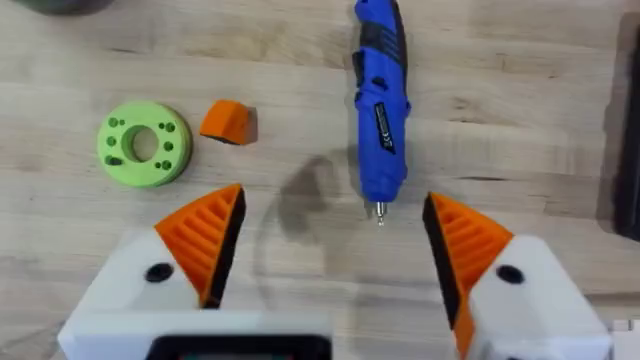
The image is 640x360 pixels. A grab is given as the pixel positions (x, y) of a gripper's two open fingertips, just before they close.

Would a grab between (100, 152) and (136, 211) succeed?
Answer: No

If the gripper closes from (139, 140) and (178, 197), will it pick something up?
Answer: Yes

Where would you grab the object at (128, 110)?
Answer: [[148, 143], [157, 94]]

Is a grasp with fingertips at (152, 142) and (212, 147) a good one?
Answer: No

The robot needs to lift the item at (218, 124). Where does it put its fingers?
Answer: [[194, 110], [252, 135]]

